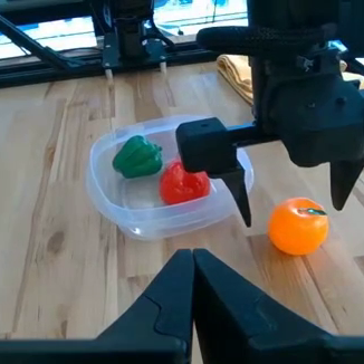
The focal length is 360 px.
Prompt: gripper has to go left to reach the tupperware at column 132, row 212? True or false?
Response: true

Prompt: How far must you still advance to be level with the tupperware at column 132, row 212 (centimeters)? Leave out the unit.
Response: 24.2

